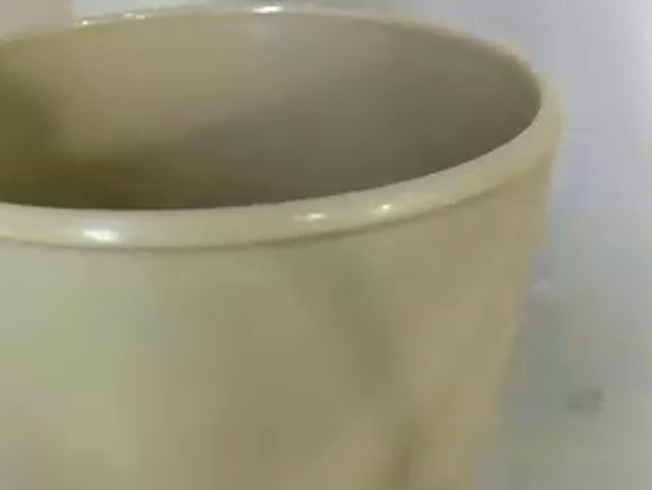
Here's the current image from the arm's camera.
Tell me how far into the scene point 582,209 sits, measured from the camera. Answer: approximately 28.6 centimetres
What's the depth of point 549,436 in this frame? Answer: approximately 28.5 centimetres
What's the camera depth reading for point 532,488? Answer: approximately 28.5 centimetres
What's the camera depth reading for point 617,99? Answer: approximately 28.5 centimetres
Tell me the distance from the viewpoint to point 530,436. Answer: approximately 28.7 centimetres
please estimate depth for point 589,328 Answer: approximately 28.3 centimetres
